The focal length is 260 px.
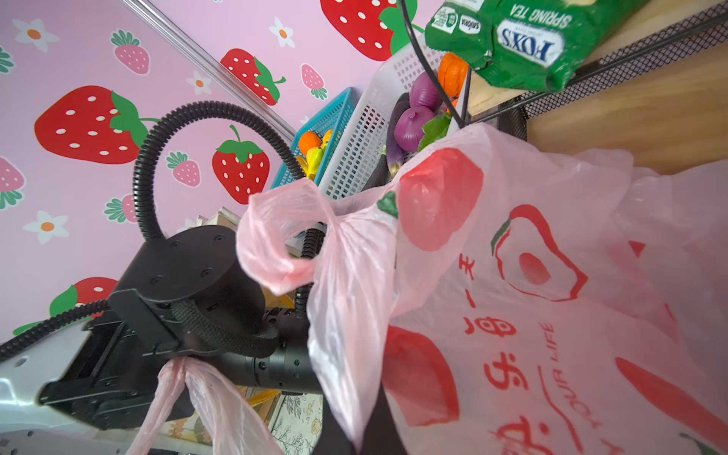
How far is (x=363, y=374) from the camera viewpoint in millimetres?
71

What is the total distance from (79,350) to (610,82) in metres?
0.526

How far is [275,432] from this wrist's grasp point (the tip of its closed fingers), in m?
0.424

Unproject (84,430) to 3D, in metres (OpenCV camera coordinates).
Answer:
(-0.185, 0.132, 0.171)

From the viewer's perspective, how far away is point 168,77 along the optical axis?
2.264 ft

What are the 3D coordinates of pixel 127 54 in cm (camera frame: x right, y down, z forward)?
(-58.4, -39.2, 63.9)

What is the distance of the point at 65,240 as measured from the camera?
0.564 metres

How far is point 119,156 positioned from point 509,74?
2.720ft

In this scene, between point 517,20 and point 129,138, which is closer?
point 517,20

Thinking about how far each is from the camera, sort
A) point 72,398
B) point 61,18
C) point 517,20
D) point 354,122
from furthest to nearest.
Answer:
1. point 61,18
2. point 354,122
3. point 72,398
4. point 517,20

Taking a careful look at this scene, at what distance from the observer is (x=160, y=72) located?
679mm

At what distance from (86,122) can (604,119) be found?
951 mm

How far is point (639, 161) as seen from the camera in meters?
0.224

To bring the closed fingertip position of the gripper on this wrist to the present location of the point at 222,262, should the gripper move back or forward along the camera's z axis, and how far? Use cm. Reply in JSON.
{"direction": "forward", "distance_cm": 5.5}

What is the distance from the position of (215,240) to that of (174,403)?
103 millimetres

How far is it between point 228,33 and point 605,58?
77.3 centimetres

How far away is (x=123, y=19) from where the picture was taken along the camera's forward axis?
0.635m

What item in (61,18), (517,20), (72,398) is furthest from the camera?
(61,18)

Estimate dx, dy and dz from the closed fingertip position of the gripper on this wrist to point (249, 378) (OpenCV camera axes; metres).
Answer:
(-0.078, 0.056, 0.089)

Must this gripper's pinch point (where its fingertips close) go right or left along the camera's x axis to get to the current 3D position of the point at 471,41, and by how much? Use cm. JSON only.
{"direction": "right", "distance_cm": 7.9}

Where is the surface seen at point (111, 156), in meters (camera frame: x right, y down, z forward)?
(-0.601, -0.146, 0.615)

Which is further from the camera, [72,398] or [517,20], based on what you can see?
[72,398]

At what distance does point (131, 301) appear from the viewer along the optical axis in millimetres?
141

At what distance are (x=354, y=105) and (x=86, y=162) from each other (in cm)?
64.4

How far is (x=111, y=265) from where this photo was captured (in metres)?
0.609

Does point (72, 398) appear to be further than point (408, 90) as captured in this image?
No

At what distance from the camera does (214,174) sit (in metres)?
0.751
